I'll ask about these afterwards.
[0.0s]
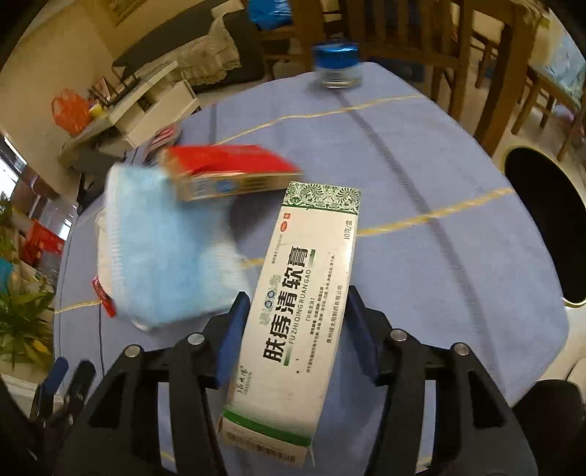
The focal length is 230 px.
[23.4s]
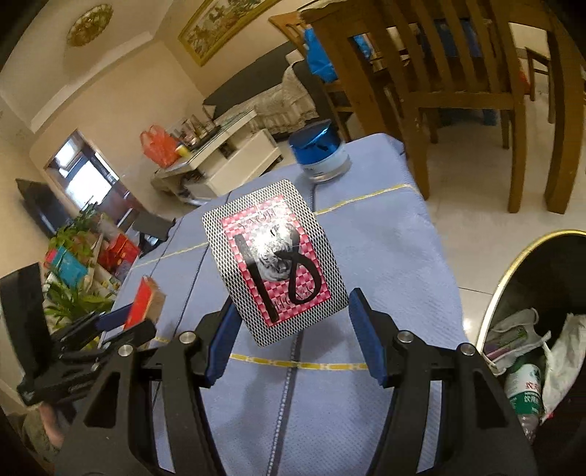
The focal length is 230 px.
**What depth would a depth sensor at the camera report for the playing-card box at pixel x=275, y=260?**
Approximately 10.0 cm.

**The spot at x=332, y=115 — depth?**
Approximately 139.1 cm.

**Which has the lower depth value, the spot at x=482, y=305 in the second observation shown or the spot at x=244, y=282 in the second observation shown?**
The spot at x=244, y=282 in the second observation shown.

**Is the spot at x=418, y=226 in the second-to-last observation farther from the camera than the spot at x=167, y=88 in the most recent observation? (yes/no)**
No.

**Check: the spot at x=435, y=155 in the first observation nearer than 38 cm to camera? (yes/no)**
Yes.

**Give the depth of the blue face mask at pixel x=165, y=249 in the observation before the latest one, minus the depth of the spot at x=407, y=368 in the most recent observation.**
6.6 cm.

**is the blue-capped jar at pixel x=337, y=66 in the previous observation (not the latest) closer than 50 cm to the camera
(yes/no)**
Yes.

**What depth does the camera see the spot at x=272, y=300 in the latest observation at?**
Approximately 10.1 cm.

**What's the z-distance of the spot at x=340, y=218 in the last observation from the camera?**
Approximately 21.4 cm.

